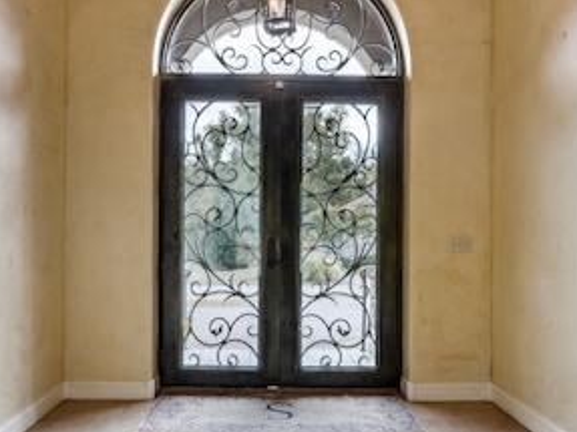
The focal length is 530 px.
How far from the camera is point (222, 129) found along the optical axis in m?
3.90

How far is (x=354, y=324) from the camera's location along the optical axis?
3902 mm

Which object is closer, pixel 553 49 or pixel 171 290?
pixel 553 49

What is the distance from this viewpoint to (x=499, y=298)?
3611 mm

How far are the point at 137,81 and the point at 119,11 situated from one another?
19.9 inches

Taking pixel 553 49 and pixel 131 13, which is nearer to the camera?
pixel 553 49

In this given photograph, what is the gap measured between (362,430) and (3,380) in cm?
203

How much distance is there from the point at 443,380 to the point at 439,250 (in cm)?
91

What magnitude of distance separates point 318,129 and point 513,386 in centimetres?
217

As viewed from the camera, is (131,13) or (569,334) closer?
(569,334)

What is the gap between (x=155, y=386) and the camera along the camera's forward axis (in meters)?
3.68

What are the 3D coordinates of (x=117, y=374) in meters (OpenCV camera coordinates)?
(-1.19, 1.11, 3.58)

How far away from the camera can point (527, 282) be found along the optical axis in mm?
3259

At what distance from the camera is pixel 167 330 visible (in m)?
3.84

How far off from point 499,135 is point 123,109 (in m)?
2.58

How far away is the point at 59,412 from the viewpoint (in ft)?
10.7

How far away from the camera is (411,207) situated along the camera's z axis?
372 centimetres

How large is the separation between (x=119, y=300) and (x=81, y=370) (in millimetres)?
550

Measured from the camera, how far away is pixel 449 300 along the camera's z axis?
12.2 ft

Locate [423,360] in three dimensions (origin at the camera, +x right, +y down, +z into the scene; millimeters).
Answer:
(925, 1011, 3678)

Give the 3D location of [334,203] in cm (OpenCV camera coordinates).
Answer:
(33, -8, 390)
